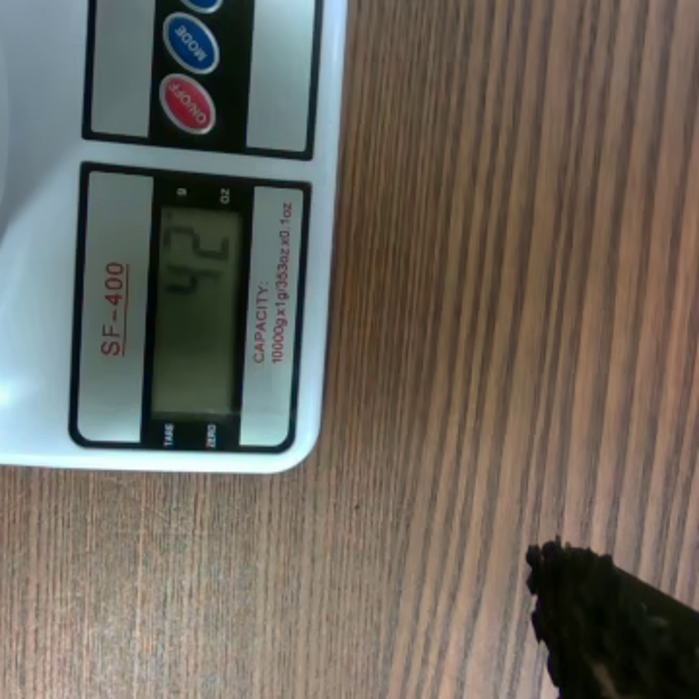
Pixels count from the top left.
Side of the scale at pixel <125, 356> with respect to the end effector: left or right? Left.
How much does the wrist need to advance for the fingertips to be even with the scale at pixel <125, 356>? 66 millimeters.
